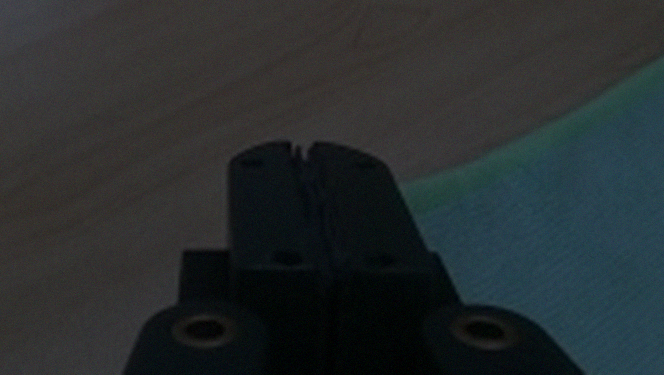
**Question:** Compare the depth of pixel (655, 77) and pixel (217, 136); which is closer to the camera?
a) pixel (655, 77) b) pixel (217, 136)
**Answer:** b) pixel (217, 136)

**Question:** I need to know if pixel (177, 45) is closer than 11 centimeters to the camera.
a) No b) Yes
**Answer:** a) No

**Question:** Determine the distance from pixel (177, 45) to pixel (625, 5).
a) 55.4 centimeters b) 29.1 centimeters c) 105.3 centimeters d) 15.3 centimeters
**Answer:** d) 15.3 centimeters

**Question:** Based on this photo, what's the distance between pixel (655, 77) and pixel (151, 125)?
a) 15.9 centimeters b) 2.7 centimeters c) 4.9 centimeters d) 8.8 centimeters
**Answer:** a) 15.9 centimeters

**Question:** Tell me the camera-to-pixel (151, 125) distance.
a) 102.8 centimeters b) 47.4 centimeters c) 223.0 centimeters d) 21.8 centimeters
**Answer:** d) 21.8 centimeters

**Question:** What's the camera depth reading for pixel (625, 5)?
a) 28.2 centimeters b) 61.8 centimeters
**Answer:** a) 28.2 centimeters

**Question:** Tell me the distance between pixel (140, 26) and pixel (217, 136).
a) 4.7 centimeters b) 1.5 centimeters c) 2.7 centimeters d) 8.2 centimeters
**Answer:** a) 4.7 centimeters

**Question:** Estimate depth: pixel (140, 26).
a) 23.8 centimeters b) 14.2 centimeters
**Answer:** a) 23.8 centimeters

